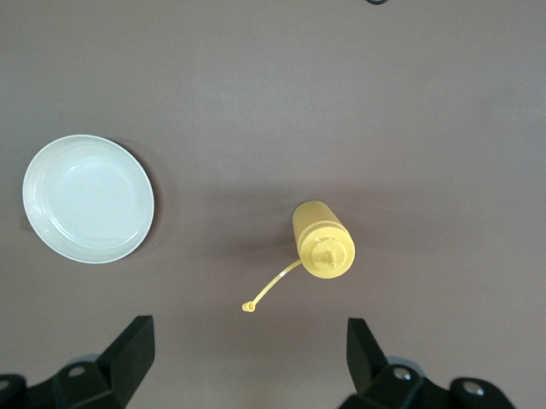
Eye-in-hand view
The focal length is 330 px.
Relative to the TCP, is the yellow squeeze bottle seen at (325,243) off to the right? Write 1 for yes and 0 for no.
1
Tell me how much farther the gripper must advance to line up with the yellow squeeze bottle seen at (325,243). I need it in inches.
7.6 in from the fingertips.
